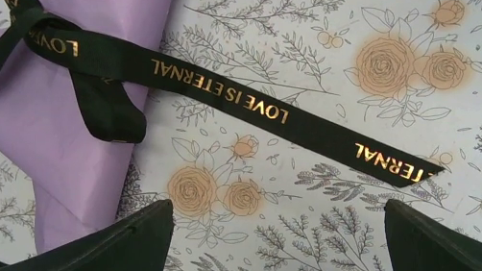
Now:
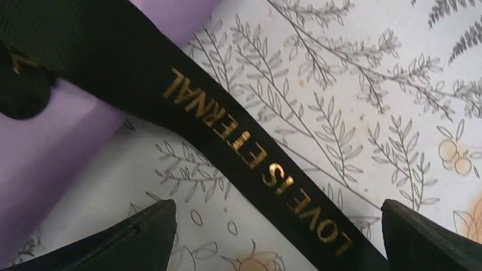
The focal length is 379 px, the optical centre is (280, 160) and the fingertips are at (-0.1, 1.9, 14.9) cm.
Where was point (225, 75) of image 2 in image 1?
[190, 56]
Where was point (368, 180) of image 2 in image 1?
[283, 74]
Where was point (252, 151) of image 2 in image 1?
[216, 87]
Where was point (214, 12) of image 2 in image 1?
[173, 29]
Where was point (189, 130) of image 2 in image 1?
[179, 88]
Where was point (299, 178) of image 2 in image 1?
[244, 90]
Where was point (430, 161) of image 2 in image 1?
[315, 48]
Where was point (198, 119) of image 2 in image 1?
[180, 81]
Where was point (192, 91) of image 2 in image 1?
[168, 67]
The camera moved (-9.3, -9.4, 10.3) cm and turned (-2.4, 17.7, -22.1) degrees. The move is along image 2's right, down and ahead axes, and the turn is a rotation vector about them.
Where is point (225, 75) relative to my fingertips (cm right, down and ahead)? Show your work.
In image 1: (190, 56)
Lens distortion: small
Without the rotation = (190, 56) rotated by (2.4, -17.7, 22.1) degrees = (111, -28)
Shift in x = 111 − 225 = -114 px
Pixels from centre = 111 − 280 = -169 px
Depth = (focal length × move right − pixels from centre × move ahead) / shift = (379 × (-9.3) − (-169) × 10.3) / (-114) = (-3524.7 − (-1740.7)) / (-114) = -1784 / (-114) = 15.6 cm
Right of the camera = (x − centre x) × depth / focal length = (225 − 280) × 15.6 / 379 = -2.3 cm
Down from the camera = (y − centre y) × depth / focal length = (75 − 160) × 15.6 / 379 = -3.5 cm
From the fingertips = (right, down, depth) − fingertips = (-2.3, -3.5, 15.6) − (-0.1, 1.9, 14.9) = (-2.2, -5.4, 0.7) cm
Between the fingers? no
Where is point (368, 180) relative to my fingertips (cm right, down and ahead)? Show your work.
In image 1: (283, 74)
Lens distortion: small
Without the rotation = (283, 74) rotated by (2.4, -17.7, 22.1) degrees = (202, 39)
Shift in x = 202 − 368 = -166 px
Pixels from centre = 202 − 280 = -78 px
Depth = (focal length × move right − pixels from centre × move ahead) / shift = (379 × (-9.3) − (-78) × 10.3) / (-166) = (-3524.7 − (-803.4)) / (-166) = -2721.3 / (-166) = 16.4 cm
Right of the camera = (x − centre x) × depth / focal length = (368 − 280) × 16.4 / 379 = 3.8 cm
Down from the camera = (y − centre y) × depth / focal length = (180 − 160) × 16.4 / 379 = 0.9 cm
From the fingertips = (right, down, depth) − fingertips = (3.8, 0.9, 16.4) − (-0.1, 1.9, 14.9) = (3.9, -1.0, 1.5) cm
Between the fingers? no
